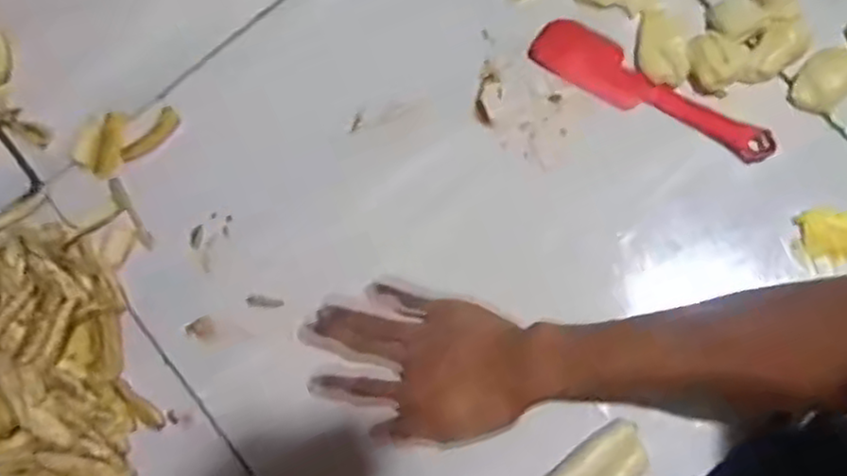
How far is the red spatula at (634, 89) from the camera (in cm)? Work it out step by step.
Edges: (539, 32), (770, 157)
True span ≈ 20.3 cm
Span in pixels = √((770 − 539)² + (157 − 32)²) = 263 px
Focal length ≈ 690 px
Depth = focal length × true span ÷ span in pixels = 690 × 20.3 ÷ 263 = 53.3 cm
